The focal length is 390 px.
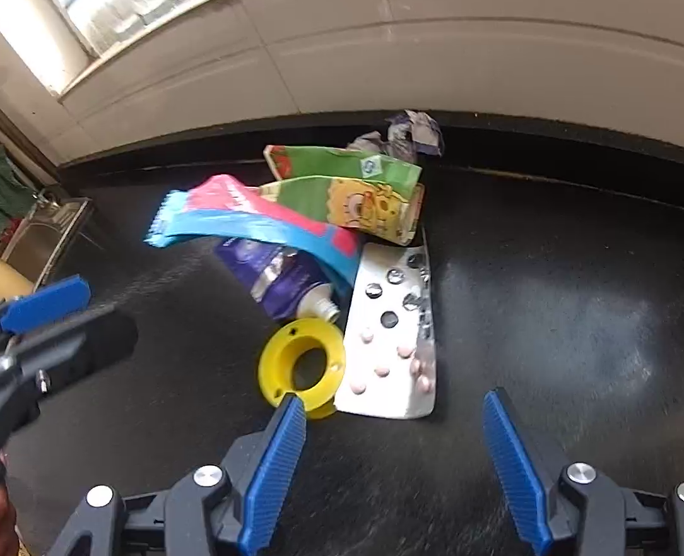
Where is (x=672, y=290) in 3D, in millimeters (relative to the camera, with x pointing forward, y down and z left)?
(166, 4, -192)

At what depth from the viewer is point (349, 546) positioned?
167 mm

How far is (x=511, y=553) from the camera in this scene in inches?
5.38

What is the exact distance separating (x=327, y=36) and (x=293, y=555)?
327 millimetres

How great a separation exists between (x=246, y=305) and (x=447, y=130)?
0.617ft

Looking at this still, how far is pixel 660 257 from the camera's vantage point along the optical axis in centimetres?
17.8

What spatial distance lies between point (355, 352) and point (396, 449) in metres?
0.060

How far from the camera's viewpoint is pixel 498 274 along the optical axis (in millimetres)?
216

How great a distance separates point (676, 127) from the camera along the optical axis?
0.519 feet

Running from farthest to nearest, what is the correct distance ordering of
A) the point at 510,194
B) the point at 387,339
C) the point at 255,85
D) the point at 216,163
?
the point at 216,163 → the point at 255,85 → the point at 510,194 → the point at 387,339

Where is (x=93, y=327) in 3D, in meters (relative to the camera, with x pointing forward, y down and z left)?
(0.105, 0.014, 0.081)

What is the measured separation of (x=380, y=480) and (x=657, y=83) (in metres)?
0.275

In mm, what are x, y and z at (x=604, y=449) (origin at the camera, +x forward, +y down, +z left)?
(144, 84, -127)

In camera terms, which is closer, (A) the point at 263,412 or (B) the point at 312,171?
(A) the point at 263,412

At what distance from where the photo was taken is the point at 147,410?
266 millimetres

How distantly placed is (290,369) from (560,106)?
0.235 m

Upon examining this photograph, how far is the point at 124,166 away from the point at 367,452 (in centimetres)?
55.6

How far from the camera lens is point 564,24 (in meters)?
0.153

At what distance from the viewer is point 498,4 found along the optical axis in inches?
6.43

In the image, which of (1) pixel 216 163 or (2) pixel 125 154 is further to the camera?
(2) pixel 125 154

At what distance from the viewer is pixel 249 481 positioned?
0.077m

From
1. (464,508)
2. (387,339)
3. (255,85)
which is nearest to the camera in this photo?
(464,508)

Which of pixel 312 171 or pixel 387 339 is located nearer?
pixel 387 339
